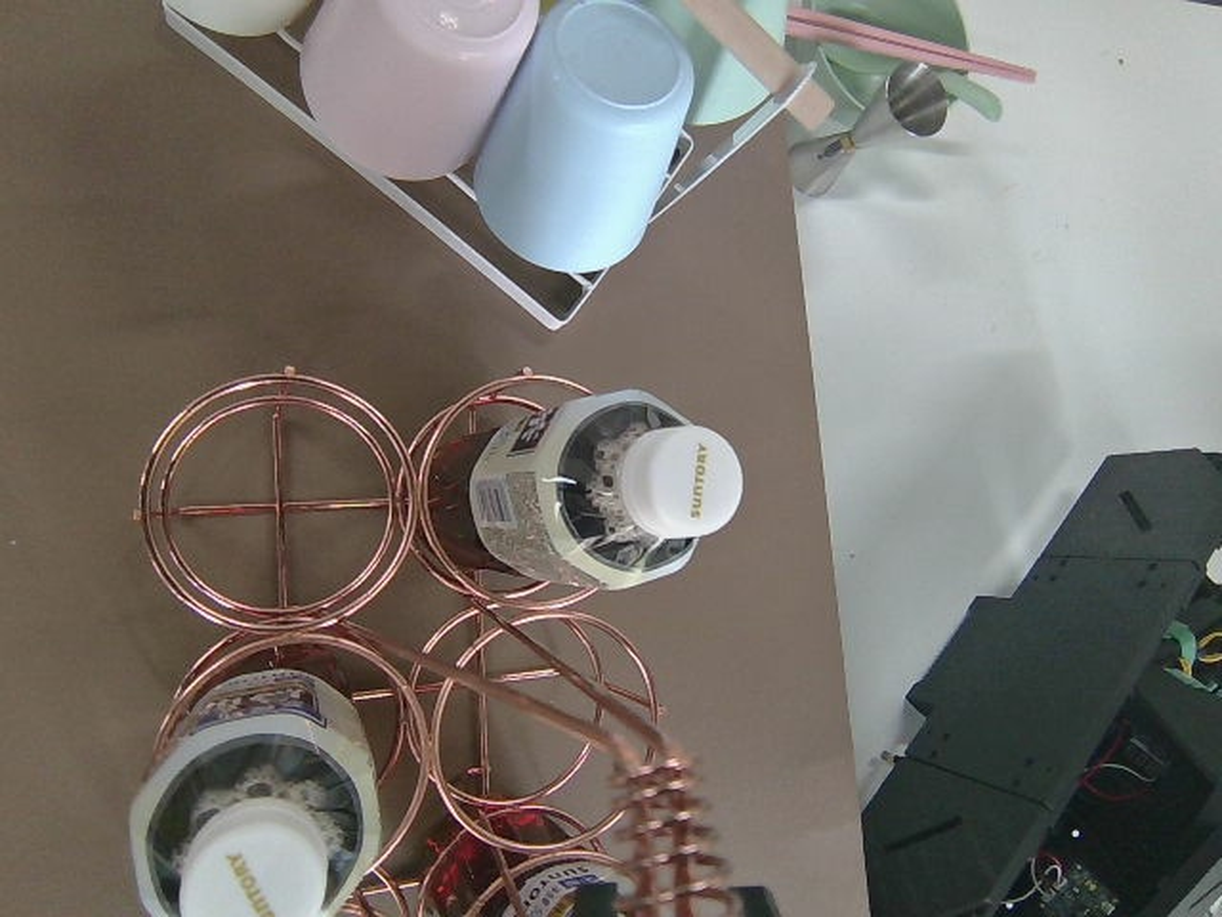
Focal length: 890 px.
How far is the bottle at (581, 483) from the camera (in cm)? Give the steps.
Physical size ≈ 5.7 cm
Edges: (557, 409), (616, 587)
Size in pixels = √((616 − 557)² + (587 − 409)²) = 188 px
Distance from the camera = focal length × physical size ÷ size in pixels = 890 × 5.7 ÷ 188 = 27.0 cm
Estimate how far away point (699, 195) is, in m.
0.489
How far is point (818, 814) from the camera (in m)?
0.486
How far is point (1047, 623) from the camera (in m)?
0.595
